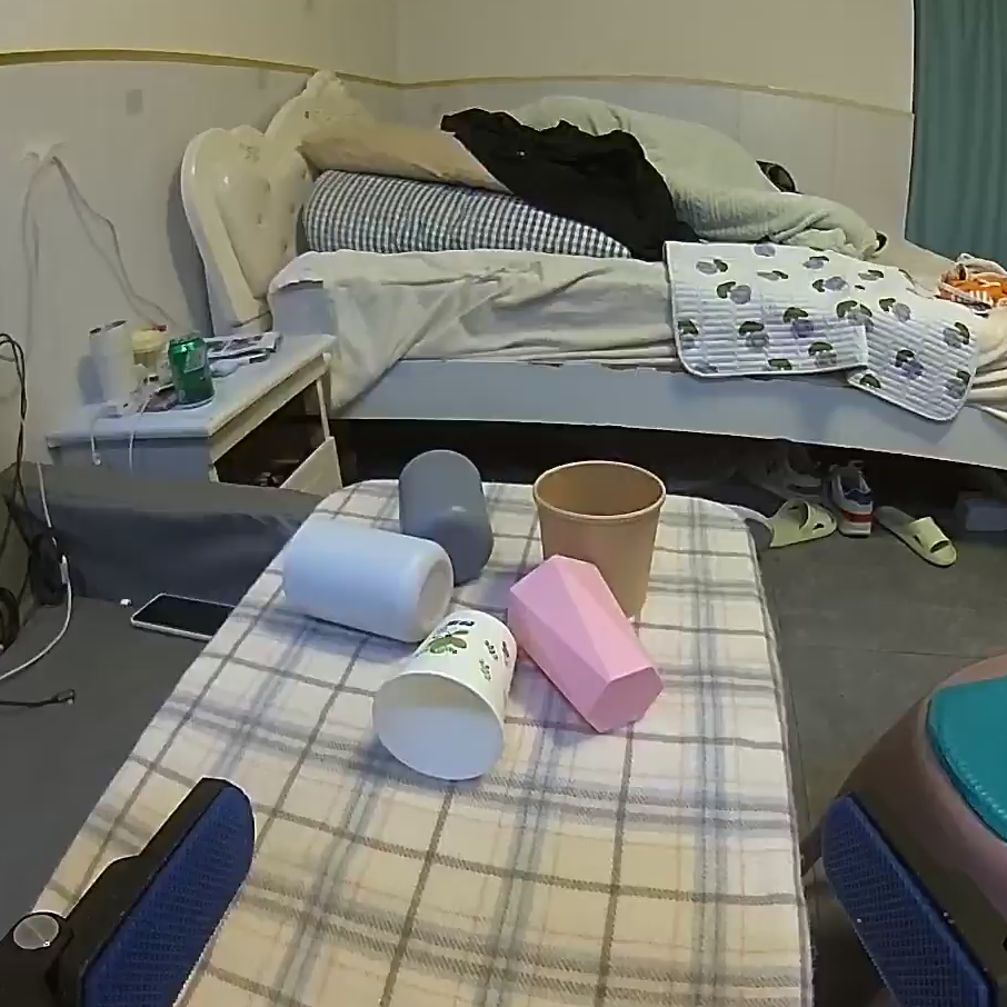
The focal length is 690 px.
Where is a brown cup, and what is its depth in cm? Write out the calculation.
Position in the image: (599, 528)
Edge pixels: (539, 522), (653, 545)
Size in pixels = sqrt((653 - 539)^2 + (545 - 522)^2) = 116 px
Actual size: about 7.8 cm
Depth = focal length * actual size / size in pixels = 690 * 7.8 / 116 = 46.4 cm
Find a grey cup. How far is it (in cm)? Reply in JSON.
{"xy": [444, 514], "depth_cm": 49.2}
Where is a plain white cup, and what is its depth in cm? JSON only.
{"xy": [367, 578], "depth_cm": 43.5}
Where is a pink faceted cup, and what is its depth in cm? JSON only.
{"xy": [585, 658], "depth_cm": 37.9}
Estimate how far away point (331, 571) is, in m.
0.442
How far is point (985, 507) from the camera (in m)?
1.526
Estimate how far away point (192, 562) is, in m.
0.802
